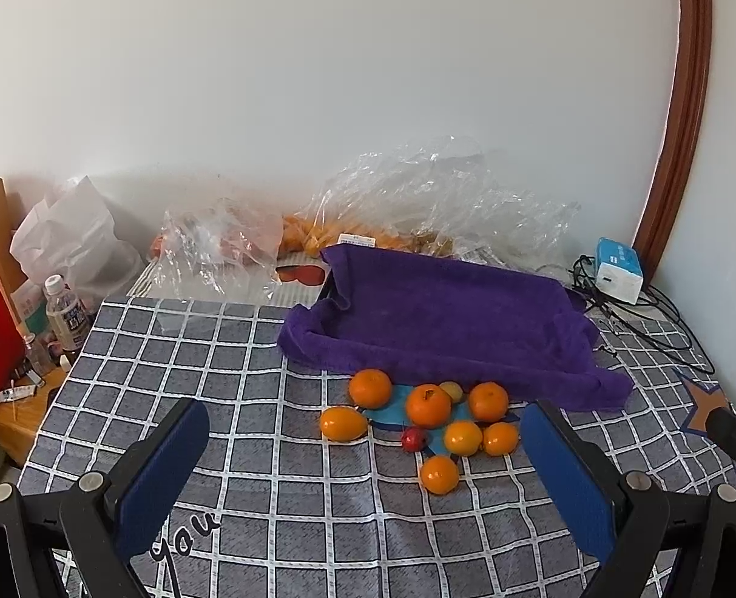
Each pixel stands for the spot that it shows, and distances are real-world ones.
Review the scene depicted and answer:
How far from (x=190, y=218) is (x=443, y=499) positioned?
1.535ft

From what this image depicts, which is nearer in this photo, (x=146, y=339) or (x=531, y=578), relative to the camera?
(x=531, y=578)

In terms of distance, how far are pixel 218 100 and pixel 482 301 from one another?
20.43 inches

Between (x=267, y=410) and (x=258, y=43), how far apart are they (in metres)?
0.528

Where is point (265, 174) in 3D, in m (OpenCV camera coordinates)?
(-0.172, -0.209, 0.587)

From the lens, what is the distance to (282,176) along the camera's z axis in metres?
0.590

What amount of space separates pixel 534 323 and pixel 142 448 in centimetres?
48.3

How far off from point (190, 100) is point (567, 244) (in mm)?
751

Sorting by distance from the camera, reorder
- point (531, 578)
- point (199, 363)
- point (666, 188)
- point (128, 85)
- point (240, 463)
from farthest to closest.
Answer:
point (666, 188)
point (128, 85)
point (199, 363)
point (240, 463)
point (531, 578)

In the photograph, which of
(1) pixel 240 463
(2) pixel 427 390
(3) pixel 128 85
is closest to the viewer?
(1) pixel 240 463

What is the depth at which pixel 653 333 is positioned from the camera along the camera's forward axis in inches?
19.05

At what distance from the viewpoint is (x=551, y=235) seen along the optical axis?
0.579 metres

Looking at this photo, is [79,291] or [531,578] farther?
[79,291]

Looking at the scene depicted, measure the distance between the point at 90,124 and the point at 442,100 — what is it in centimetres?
63.9

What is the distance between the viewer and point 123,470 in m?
0.066

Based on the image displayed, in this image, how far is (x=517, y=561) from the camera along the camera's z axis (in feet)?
0.720

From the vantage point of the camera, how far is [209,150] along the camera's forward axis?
55.7cm

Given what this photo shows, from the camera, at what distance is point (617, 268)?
1.759 feet

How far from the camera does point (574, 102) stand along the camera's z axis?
0.526m

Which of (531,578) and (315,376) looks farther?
(315,376)

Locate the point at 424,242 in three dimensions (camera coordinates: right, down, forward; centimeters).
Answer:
(8.8, -8.7, 57.5)

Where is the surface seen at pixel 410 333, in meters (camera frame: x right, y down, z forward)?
(0.050, 0.040, 0.435)

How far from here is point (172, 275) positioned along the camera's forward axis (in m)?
0.428
